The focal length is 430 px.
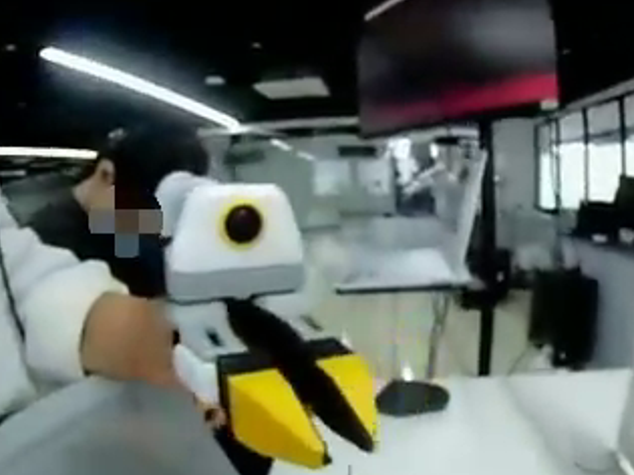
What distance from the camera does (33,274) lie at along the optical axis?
1.004 ft

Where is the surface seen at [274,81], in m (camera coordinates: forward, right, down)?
(4.824, -0.515, -1.861)

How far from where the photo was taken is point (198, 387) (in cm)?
17.8

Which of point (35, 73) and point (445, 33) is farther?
point (35, 73)

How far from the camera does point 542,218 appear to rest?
4570 millimetres

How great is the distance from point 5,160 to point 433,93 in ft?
18.645

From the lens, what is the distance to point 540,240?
454.5 cm

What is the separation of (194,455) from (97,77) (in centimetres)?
480.9

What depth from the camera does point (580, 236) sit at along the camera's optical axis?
8.063 ft

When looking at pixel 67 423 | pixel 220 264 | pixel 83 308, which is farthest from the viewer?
pixel 83 308

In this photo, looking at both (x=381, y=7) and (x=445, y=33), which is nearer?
(x=445, y=33)

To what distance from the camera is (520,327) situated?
3058 mm

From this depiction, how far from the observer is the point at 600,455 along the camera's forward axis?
352 mm

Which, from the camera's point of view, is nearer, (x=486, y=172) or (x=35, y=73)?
(x=486, y=172)

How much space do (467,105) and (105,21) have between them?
3.414 meters

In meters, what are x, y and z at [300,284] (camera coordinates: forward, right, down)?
(0.252, -0.010, 0.028)

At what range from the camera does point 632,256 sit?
1.861 meters

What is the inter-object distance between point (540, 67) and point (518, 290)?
12.463 ft

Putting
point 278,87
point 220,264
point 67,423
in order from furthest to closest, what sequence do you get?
point 278,87 > point 67,423 > point 220,264

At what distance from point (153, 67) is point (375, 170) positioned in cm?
294.6

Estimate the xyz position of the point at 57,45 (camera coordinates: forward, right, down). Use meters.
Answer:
(3.141, -2.406, -1.862)

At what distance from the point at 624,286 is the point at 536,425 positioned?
1992mm

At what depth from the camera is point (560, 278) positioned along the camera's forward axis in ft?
7.347
